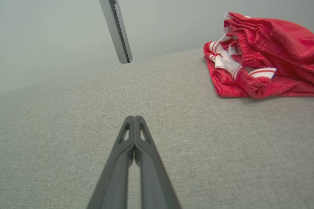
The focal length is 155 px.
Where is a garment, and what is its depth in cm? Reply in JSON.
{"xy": [276, 59], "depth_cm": 19.5}
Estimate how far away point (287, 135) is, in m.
0.170
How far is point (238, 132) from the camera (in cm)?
18.7
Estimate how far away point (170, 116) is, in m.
0.227
